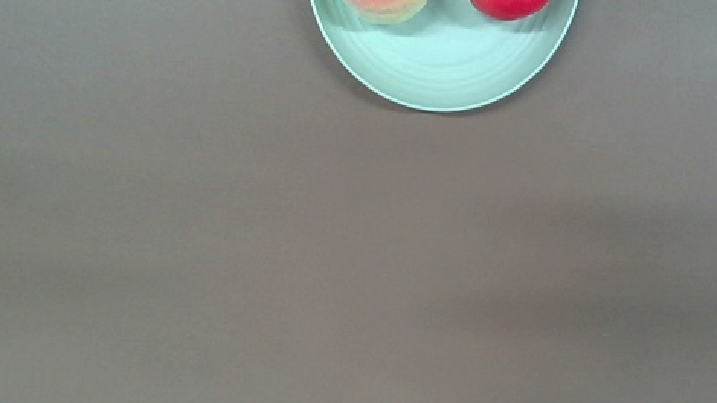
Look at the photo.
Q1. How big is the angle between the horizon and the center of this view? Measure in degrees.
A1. 76°

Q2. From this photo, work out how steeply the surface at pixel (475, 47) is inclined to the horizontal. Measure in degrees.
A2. 2°

